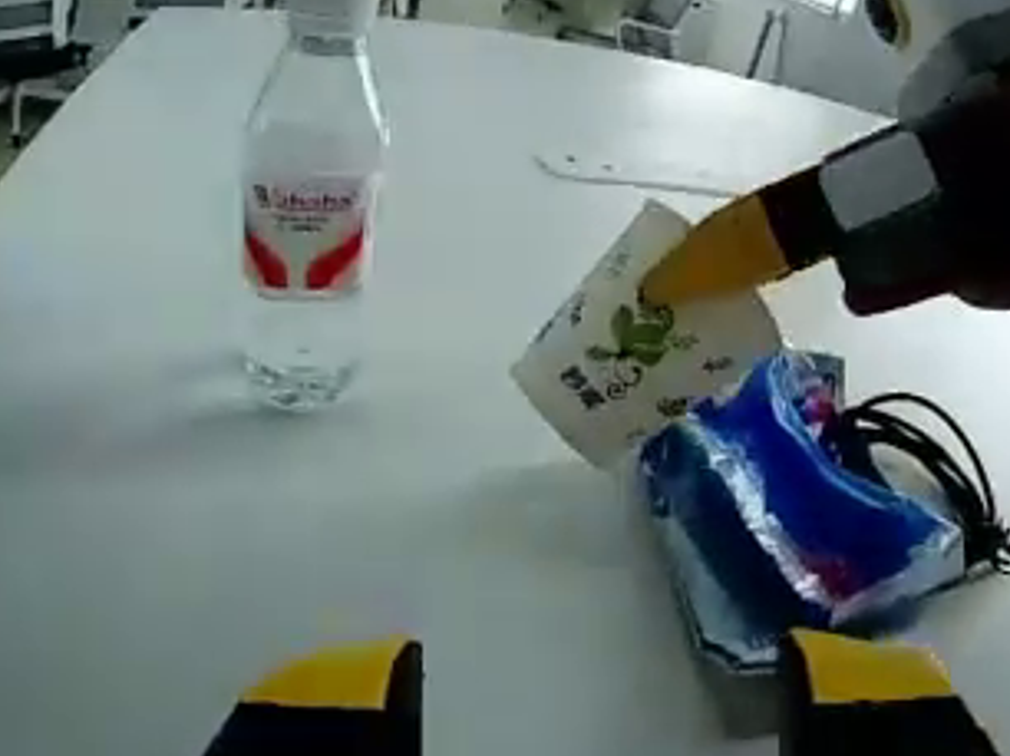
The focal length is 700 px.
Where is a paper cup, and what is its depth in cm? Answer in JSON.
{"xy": [615, 368], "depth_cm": 23.3}
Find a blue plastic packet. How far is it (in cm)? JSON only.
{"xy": [774, 539], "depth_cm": 25.9}
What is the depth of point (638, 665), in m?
0.225
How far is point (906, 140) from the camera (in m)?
0.178
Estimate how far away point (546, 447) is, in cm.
30.5
